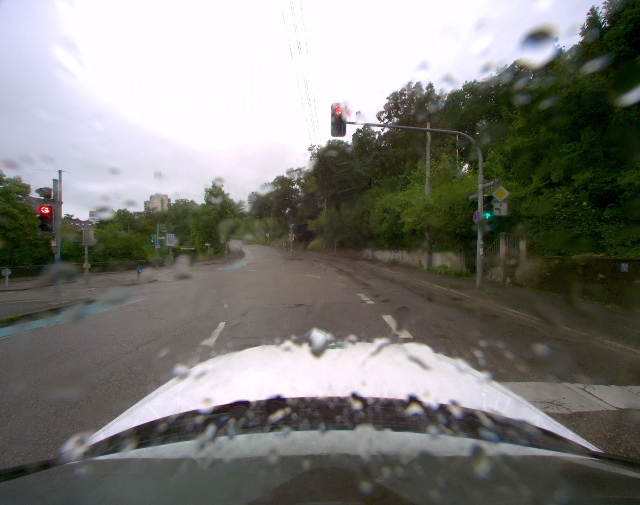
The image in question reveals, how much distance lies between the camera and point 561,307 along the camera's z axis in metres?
5.84

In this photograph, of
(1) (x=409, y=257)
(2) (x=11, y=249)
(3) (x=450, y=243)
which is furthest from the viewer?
(2) (x=11, y=249)

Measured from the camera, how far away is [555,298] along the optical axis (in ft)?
22.2

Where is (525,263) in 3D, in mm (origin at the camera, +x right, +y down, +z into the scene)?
(7108, 440, 8471)

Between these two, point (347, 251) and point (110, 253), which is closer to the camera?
point (110, 253)

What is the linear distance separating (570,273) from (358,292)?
6.18m

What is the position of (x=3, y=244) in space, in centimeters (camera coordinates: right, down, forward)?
(-2853, -54, 2128)

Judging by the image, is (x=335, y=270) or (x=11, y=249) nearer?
(x=335, y=270)

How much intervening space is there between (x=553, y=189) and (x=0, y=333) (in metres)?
14.9

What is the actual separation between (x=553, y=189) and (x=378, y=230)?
1317 centimetres

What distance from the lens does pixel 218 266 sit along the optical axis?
22619mm

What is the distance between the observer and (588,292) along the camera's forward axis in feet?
21.2

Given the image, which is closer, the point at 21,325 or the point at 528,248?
the point at 21,325

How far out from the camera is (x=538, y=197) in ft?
26.4

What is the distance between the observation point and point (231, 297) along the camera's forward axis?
312 inches

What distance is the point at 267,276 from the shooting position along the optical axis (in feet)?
45.4

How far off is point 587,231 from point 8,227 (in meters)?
39.7

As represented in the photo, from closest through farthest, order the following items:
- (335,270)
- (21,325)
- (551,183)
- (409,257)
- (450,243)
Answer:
(21,325) → (551,183) → (450,243) → (335,270) → (409,257)

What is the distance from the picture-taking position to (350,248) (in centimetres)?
3478

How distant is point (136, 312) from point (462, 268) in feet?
43.3

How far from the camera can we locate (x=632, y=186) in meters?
5.68

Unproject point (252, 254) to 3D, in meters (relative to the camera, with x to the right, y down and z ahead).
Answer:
(-11.88, 0.48, 39.49)

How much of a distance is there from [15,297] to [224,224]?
28069mm
